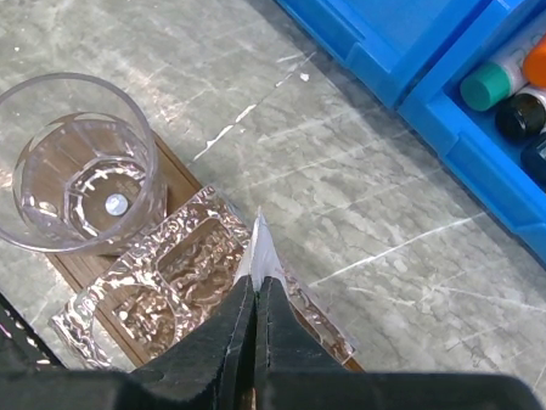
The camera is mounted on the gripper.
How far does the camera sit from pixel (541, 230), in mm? 283 millimeters
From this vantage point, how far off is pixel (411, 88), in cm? 29.9 centimeters
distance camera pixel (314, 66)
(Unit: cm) 35.6 centimeters
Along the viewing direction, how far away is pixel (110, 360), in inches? 8.2 inches
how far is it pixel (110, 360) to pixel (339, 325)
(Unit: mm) 158 millimeters
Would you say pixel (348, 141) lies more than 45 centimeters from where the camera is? no
